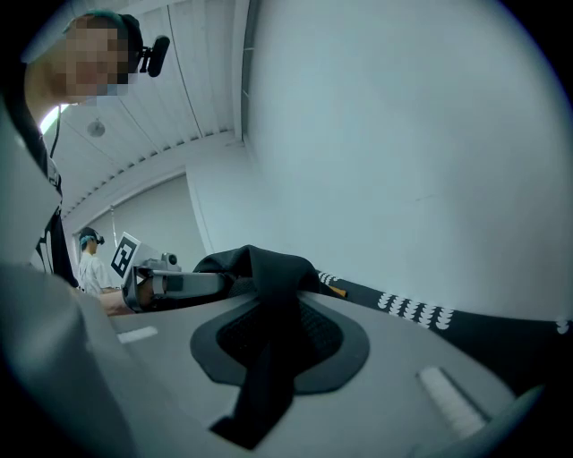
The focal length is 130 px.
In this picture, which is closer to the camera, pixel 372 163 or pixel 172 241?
pixel 372 163

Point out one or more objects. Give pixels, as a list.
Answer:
- backpack [269,278]

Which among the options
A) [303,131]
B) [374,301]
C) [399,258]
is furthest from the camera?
[303,131]

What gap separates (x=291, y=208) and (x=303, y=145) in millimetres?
544

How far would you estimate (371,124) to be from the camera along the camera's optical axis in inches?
13.99

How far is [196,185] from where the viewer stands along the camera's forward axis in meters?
1.760

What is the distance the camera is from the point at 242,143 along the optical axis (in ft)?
6.440

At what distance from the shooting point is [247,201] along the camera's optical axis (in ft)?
6.114

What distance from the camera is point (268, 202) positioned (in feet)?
5.757

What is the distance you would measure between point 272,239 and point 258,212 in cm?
42.5

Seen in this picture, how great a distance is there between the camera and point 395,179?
0.357 m

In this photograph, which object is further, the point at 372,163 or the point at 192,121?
the point at 192,121

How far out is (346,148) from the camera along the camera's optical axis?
1.646 feet

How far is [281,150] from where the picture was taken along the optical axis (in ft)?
3.422

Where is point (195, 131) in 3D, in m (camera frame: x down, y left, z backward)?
(-1.465, 1.351, -1.612)

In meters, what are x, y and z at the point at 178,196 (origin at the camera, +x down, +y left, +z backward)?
(-0.493, 1.673, -1.821)

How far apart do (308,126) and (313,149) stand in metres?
0.143
